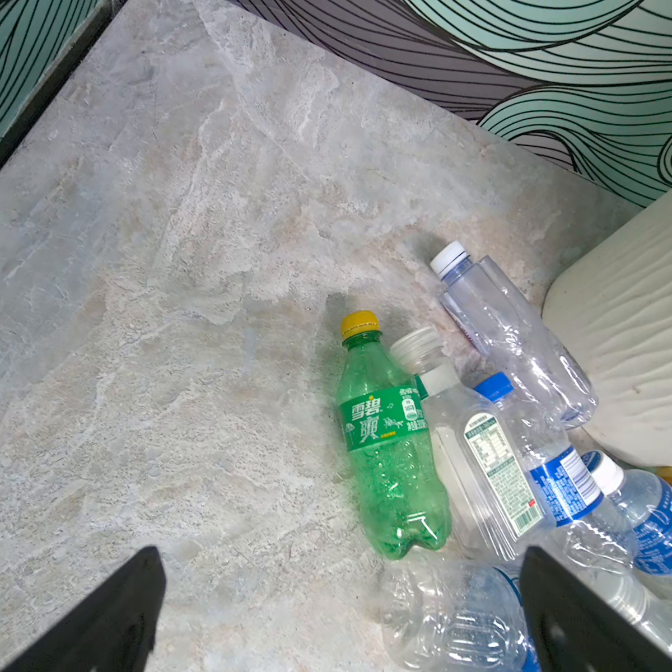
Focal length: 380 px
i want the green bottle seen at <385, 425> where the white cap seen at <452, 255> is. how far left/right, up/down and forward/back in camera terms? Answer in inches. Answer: 2.8 inches right, 4.9 inches up and 3.4 inches forward
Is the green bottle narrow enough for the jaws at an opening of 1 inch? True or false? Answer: false
